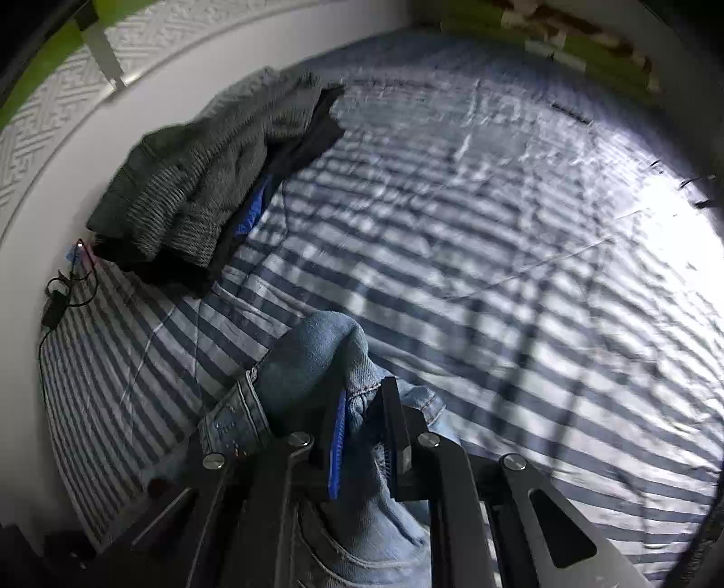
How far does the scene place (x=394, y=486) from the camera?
65 mm

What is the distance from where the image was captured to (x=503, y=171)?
23.9 cm

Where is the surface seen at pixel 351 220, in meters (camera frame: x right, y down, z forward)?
(-0.009, -0.080, 0.232)

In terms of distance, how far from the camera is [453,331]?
0.174 metres

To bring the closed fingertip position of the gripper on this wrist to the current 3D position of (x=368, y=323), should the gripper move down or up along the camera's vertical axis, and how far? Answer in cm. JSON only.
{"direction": "up", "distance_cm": 2.9}

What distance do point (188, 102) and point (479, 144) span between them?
1.994 ft

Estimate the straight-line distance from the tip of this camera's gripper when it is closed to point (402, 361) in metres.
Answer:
0.048

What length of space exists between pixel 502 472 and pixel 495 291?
0.146 meters

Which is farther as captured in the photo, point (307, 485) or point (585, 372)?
point (585, 372)

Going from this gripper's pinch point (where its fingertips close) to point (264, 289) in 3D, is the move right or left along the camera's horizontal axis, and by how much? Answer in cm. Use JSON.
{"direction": "left", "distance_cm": 7.8}

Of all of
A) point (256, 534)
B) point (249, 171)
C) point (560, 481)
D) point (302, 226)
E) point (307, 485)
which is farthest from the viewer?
point (302, 226)

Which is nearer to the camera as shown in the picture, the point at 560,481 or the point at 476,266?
the point at 560,481

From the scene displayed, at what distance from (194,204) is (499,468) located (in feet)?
0.687

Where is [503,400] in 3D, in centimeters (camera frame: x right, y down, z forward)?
(8.6, 5.4, 14.9)

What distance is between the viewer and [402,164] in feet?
0.854

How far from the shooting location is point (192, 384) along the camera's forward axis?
18.5 cm

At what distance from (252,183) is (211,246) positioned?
0.058 meters

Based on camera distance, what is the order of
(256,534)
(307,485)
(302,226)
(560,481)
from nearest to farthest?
(256,534) → (307,485) → (560,481) → (302,226)

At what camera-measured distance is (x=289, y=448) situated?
0.071m

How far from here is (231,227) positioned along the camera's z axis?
0.185 meters

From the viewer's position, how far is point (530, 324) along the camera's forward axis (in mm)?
167

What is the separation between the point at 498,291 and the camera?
7.20 inches

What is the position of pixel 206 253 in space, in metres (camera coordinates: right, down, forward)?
(-0.107, -0.041, 0.168)

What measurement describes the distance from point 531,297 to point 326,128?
0.256m

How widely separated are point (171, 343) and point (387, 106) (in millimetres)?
410

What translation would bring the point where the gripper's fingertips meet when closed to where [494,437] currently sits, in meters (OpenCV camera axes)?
(0.078, 0.038, 0.012)

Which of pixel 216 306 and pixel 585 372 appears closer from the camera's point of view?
pixel 585 372
